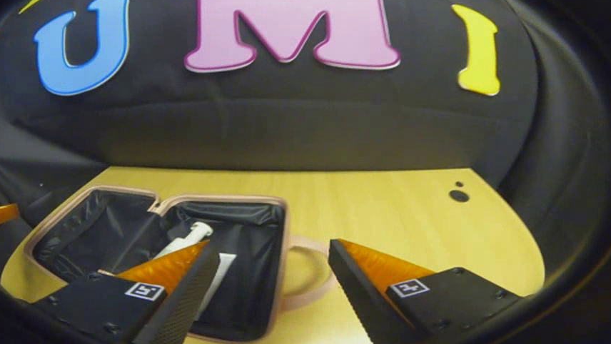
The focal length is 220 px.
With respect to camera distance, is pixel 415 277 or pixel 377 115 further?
pixel 377 115

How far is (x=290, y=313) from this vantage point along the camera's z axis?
21.4 cm

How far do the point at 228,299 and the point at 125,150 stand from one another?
1.643ft

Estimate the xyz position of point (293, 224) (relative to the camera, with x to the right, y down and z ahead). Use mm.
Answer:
(-19, 106, 378)

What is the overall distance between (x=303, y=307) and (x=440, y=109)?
1.664ft

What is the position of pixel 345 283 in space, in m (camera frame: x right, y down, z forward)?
(0.027, 0.075, 0.111)

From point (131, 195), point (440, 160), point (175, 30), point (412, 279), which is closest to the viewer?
point (412, 279)

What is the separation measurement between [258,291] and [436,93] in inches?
20.76

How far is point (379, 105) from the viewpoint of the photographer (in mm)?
392

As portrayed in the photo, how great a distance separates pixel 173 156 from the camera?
455 mm

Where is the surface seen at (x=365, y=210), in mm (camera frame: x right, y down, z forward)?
(122, 85, 415)

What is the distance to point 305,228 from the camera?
370 millimetres

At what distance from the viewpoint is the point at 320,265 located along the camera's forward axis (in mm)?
292

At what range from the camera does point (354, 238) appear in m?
0.348

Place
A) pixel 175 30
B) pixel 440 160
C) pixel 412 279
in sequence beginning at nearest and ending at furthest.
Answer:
pixel 412 279, pixel 175 30, pixel 440 160

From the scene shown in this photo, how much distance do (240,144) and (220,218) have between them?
19.0 cm

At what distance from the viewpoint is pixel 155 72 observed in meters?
0.290

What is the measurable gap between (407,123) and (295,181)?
0.299m

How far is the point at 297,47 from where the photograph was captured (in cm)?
30.0

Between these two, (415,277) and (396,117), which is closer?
(415,277)

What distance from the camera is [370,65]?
1.080ft

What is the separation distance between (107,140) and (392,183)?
0.745 metres
